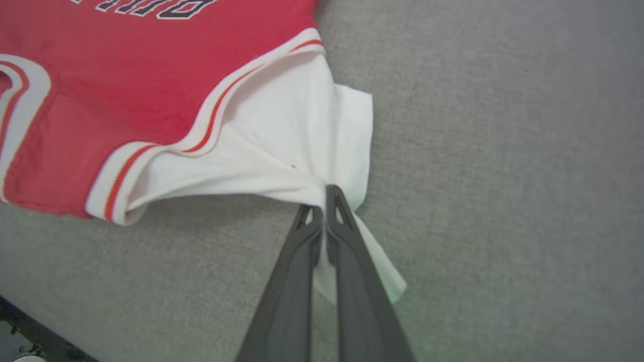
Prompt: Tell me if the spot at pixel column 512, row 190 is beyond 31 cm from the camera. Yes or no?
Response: No.

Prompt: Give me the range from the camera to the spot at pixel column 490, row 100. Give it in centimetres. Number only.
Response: 16.5

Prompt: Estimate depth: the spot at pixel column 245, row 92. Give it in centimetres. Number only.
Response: 15.8

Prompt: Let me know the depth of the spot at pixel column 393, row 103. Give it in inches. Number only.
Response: 6.3

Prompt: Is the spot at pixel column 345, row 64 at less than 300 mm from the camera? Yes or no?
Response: Yes.

